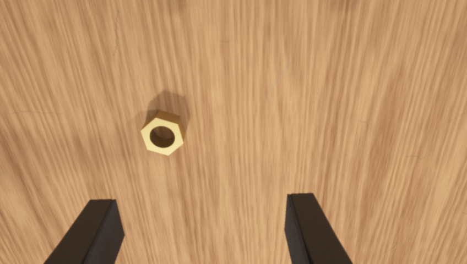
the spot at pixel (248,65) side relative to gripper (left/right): Right
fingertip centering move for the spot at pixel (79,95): 0.065 meters left, 0.022 meters up
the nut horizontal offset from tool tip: 0.027 meters left
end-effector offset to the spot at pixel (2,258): 0.143 meters left, 0.095 meters down, 0.064 meters forward
